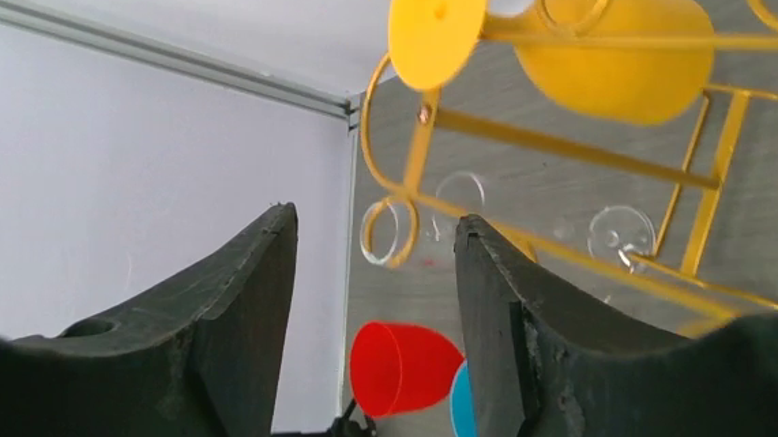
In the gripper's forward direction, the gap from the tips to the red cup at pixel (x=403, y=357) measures one hundred eight millimetres.
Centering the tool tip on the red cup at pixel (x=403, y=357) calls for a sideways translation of nineteen millimetres right.
